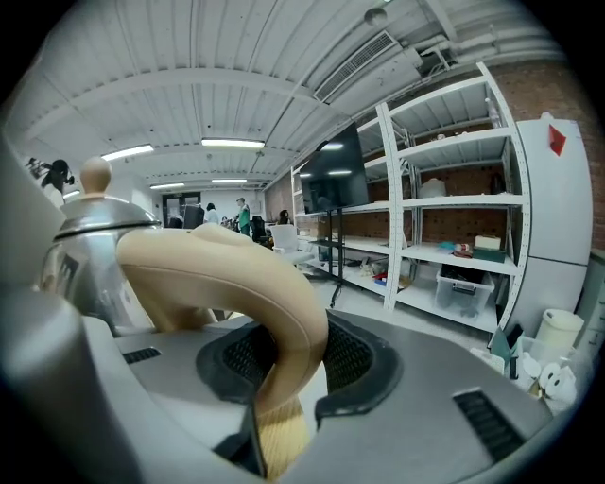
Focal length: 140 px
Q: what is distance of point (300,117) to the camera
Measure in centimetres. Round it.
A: 226 cm.
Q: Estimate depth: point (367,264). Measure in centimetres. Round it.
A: 192 cm.
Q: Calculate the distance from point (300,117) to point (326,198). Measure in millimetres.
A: 2006 mm.
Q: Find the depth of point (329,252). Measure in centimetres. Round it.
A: 179 cm.
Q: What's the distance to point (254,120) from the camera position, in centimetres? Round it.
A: 218 cm.
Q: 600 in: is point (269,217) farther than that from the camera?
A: No.
